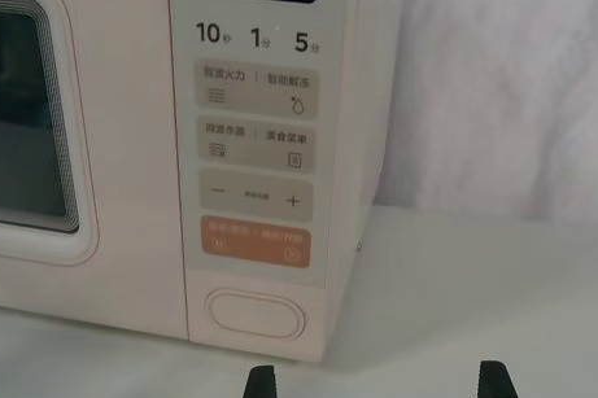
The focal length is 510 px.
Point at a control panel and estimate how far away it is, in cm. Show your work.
Pixel: (257, 128)
Edges: (177, 101), (340, 96)
Apparent size = sqrt((340 - 177)**2 + (101 - 96)**2) = 163 px
True size ~ 7.7 cm
Distance from the camera = focal length * true size / apparent size = 510 * 7.7 / 163 = 24.1 cm
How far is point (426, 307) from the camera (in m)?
0.374
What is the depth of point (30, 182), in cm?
27.6
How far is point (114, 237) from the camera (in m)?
0.277
